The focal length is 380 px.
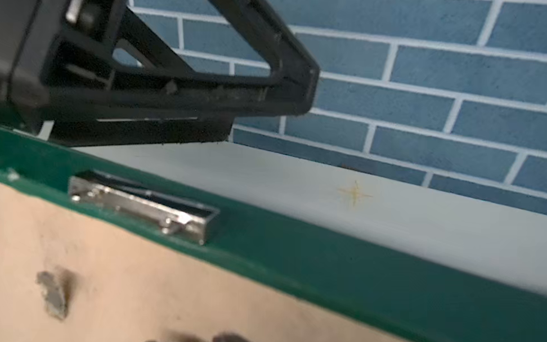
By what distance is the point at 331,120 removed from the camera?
43.6 cm

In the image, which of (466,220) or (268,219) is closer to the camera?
(268,219)

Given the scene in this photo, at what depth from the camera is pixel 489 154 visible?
41.9 centimetres

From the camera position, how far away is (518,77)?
370mm

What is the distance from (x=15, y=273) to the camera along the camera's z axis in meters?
0.112

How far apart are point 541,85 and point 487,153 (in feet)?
0.238

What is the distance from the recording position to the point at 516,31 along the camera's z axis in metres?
0.349

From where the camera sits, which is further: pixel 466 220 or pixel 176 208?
pixel 466 220

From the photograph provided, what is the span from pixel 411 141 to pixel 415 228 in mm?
84

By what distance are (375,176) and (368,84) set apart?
95 millimetres

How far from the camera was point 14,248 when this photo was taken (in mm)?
109

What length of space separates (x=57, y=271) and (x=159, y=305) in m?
0.037

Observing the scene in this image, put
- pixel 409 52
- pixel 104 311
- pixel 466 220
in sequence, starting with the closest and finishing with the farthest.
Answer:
pixel 104 311 < pixel 409 52 < pixel 466 220

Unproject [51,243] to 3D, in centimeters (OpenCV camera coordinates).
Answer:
(-6.6, 2.1, 10.4)

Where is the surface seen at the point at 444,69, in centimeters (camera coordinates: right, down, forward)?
(14.5, -8.6, 37.8)

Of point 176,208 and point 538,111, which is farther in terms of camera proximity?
point 538,111

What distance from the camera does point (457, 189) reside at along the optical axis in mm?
452

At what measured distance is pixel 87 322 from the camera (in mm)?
107

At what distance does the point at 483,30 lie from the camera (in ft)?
1.155

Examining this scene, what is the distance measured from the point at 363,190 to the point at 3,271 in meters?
0.361

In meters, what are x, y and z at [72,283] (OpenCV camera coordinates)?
(-0.060, 0.032, 0.105)

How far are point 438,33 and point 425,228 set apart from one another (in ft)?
0.532

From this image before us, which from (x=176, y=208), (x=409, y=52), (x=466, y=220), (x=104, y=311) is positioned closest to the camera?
(x=176, y=208)
